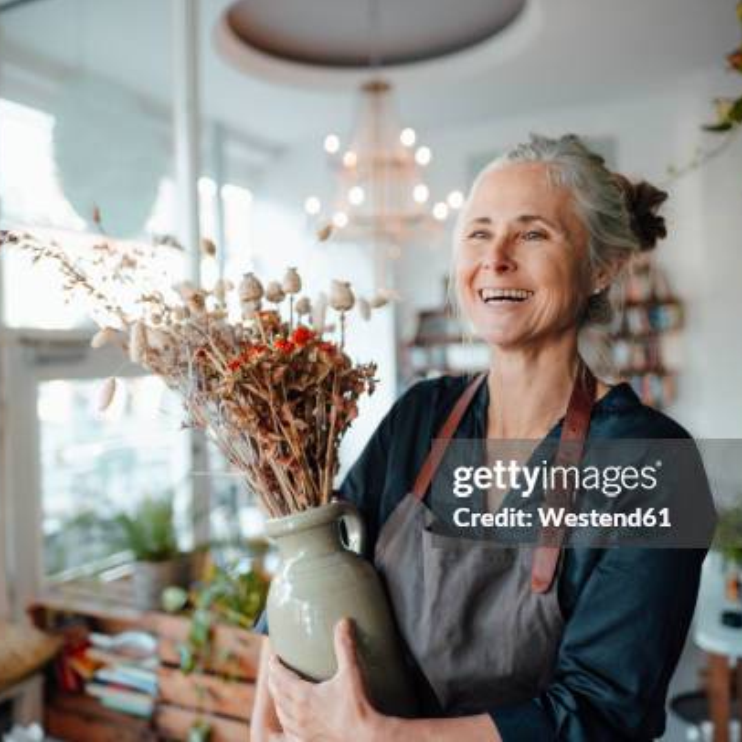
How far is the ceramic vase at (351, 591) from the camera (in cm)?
93.6
